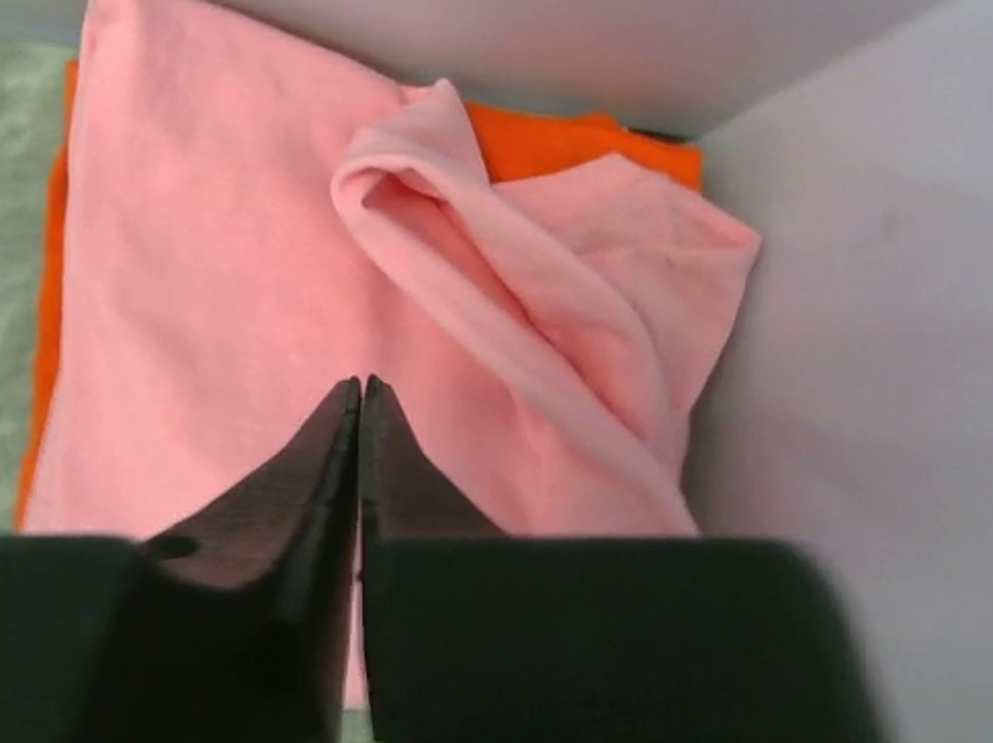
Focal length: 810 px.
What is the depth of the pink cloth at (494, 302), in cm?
28.7
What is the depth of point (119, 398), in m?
0.244
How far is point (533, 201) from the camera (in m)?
0.296
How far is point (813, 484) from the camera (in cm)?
26.3
